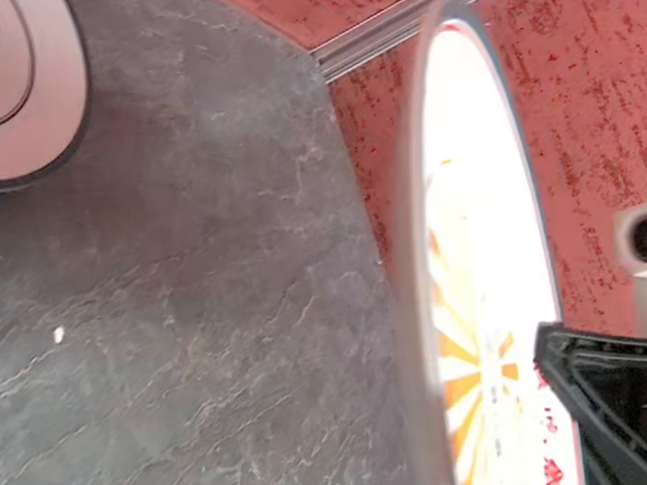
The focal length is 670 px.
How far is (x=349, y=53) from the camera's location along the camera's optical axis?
84.3 centimetres

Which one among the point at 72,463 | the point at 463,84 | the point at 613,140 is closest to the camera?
the point at 463,84

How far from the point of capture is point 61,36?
0.400 metres

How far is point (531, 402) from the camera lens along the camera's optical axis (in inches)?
9.10

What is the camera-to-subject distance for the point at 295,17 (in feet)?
2.521

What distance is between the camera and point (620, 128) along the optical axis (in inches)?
28.14

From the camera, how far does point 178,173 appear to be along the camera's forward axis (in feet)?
1.571

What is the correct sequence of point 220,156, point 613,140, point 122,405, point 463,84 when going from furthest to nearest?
point 613,140 → point 220,156 → point 122,405 → point 463,84

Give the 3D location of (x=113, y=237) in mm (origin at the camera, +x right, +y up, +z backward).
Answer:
(-118, 5, -403)

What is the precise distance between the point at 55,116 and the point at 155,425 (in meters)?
0.163

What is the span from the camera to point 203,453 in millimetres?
408

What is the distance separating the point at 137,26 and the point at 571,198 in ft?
1.605

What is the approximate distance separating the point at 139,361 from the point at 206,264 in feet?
0.324

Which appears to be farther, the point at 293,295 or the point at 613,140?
the point at 613,140

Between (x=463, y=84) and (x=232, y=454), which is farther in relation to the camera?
(x=232, y=454)

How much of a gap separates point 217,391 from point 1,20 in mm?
234

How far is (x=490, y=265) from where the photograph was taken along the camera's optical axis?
0.220 m

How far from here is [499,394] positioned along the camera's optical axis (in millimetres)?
201

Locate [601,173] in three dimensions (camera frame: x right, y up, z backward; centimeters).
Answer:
(31.0, 7.3, -72.4)

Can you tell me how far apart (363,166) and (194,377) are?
1.583ft

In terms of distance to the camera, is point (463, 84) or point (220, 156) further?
point (220, 156)

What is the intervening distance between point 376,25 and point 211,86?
13.23 inches

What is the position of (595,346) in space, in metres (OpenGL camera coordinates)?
(0.107, -0.037, -0.263)
